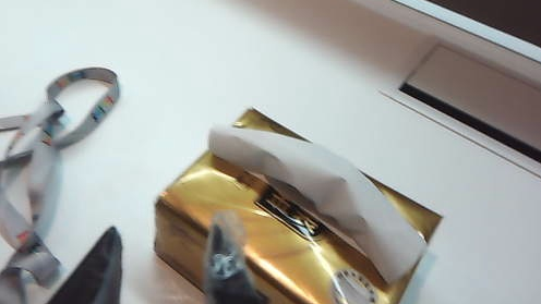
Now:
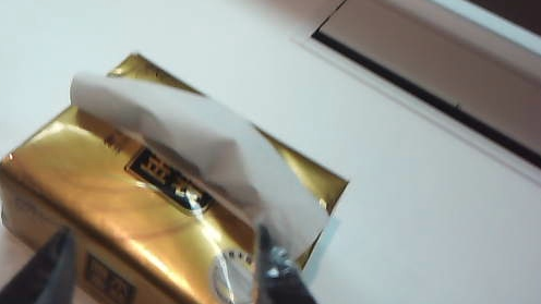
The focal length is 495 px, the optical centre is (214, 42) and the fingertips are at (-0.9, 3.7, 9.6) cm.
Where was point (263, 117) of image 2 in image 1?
[360, 160]
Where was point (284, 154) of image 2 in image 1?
[384, 192]
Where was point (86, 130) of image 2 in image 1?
[221, 171]
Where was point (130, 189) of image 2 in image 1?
[259, 218]
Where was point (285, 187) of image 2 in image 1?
[387, 219]
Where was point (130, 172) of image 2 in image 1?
[258, 205]
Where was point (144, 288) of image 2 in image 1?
[277, 298]
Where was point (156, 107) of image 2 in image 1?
[277, 151]
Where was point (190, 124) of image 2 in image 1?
[306, 166]
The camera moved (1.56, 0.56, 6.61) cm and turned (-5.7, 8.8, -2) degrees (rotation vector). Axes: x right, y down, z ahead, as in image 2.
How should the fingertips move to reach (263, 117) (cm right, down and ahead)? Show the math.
Same point in image 1: (360, 160)
Lens distortion: small, but there's too little parallax to triangulate reliably
Depth ≈ 34.0 cm
Right of the camera = (x - centre x) * depth / focal length = (263 - 214) * 34.0 / 495 = 3.4 cm
Down from the camera = (y - centre y) * depth / focal length = (117 - 42) * 34.0 / 495 = 5.2 cm
From the fingertips = (right, down, depth) - fingertips = (3.4, 5.2, 34.0) - (-0.9, 3.7, 9.6) = (4.3, 1.5, 24.4) cm
If I closed now, would that point be between the fingertips? no
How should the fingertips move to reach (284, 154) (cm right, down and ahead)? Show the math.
Same point in image 1: (384, 192)
Lens distortion: small
Corrected for the turn = (384, 192) rotated by (5.7, -8.8, 2) degrees = (295, 139)
Shift in y = 139 - 154 = -15 px
Pixels from centre = 139 - 42 = 97 px
Depth = (focal length * move down - pixels from centre * move ahead) / shift = (495 * 0.56 - 97 * 6.61) / (-15) = (277.2 - 641.17) / (-15) = -363.97 / (-15) = 24.3 cm
Right of the camera = (x - centre x) * depth / focal length = (284 - 214) * 24.3 / 495 = 3.4 cm
Down from the camera = (y - centre y) * depth / focal length = (154 - 42) * 24.3 / 495 = 5.5 cm
From the fingertips = (right, down, depth) - fingertips = (3.4, 5.5, 24.3) - (-0.9, 3.7, 9.6) = (4.3, 1.8, 14.7) cm
If I closed now, would that point be between the fingertips? no
